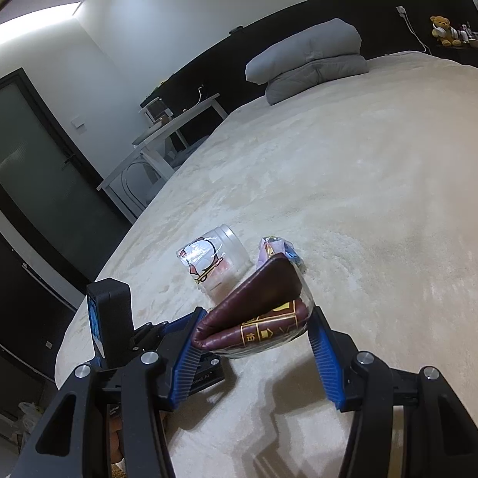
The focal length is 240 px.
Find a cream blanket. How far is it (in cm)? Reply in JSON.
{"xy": [415, 181], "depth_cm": 23.3}
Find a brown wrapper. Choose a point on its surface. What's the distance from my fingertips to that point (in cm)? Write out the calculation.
Where the fingertips would meet: pixel (257, 320), depth ~ 12.9 cm
Brown wrapper: pixel (287, 318), depth ~ 9.2 cm
Ahead = object depth - fingertip depth = 9.2 - 12.9 = -3.7 cm
Right of the fingertips ~ 1.2 cm
Down from the fingertips ~ -1.1 cm
Straight-line distance = sqrt(ahead**2 + right**2 + down**2) = sqrt((-3.7)**2 + 1.2**2 + (-1.1)**2) = 4.0 cm
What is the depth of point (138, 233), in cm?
66.5
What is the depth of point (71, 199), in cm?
116.5
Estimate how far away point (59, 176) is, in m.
1.077
